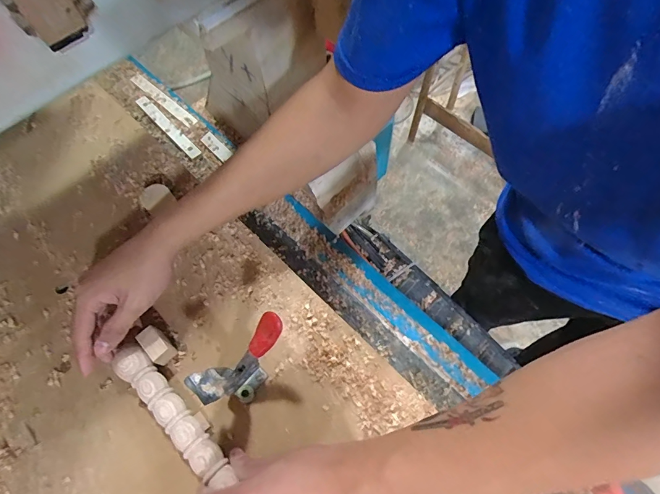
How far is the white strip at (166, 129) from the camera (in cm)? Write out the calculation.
Edges: (139, 98), (197, 157)
Actual span ≈ 16.1 cm
Apparent span = √((197 - 139)² + (157 - 98)²) = 83 px
Focal length ≈ 390 px
Distance = focal length · actual span / apparent span = 390 · 16.1 / 83 = 75.7 cm
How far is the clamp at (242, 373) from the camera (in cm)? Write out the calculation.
Edges: (193, 394), (282, 321)
Actual span ≈ 11.4 cm
Apparent span = √((282 - 193)² + (394 - 321)²) = 115 px
Distance = focal length · actual span / apparent span = 390 · 11.4 / 115 = 38.7 cm
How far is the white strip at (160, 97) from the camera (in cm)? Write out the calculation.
Edges: (134, 76), (194, 124)
Actual span ≈ 15.7 cm
Apparent span = √((194 - 134)² + (124 - 76)²) = 77 px
Distance = focal length · actual span / apparent span = 390 · 15.7 / 77 = 79.5 cm
